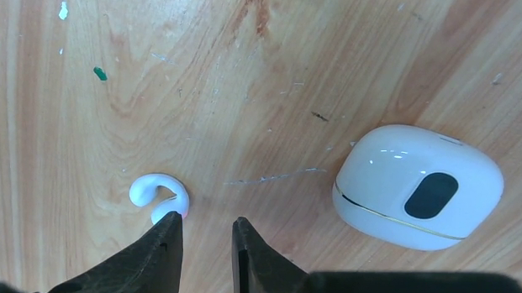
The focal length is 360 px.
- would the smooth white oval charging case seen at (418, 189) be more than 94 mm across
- no
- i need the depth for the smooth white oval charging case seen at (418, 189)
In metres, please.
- about 0.122 m
